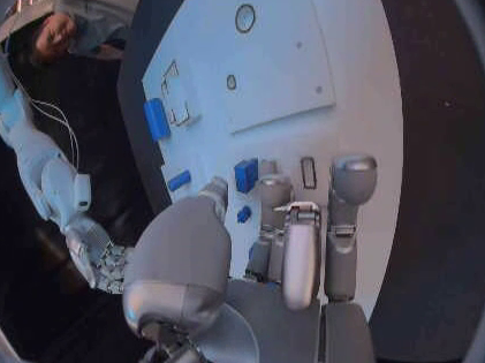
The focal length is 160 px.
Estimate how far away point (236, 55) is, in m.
0.130
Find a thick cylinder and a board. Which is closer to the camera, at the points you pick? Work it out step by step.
Thick cylinder: at (156, 120), depth ≈ 23.5 cm
Board: at (293, 42), depth ≈ 9.6 cm
Comparison: 9.6 < 23.5
Answer: board
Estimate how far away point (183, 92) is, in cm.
17.6
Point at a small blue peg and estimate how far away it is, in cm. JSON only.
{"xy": [244, 174], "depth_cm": 14.0}
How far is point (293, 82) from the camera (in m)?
0.109
